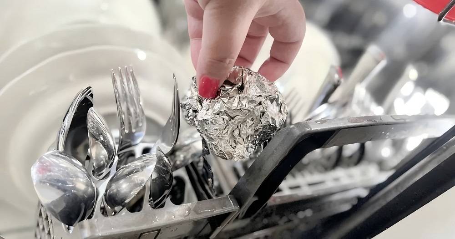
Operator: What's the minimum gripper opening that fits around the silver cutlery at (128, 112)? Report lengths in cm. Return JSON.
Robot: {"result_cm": 2.1}
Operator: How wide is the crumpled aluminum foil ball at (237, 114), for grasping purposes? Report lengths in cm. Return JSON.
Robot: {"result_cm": 6.5}
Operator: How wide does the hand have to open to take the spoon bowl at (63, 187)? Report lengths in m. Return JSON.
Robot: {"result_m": 0.044}
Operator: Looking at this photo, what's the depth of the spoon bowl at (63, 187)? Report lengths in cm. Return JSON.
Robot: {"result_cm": 21.8}
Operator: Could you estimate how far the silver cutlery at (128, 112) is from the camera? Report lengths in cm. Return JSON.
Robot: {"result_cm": 31.2}
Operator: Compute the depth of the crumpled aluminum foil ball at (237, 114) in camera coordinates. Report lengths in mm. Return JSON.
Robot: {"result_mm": 266}
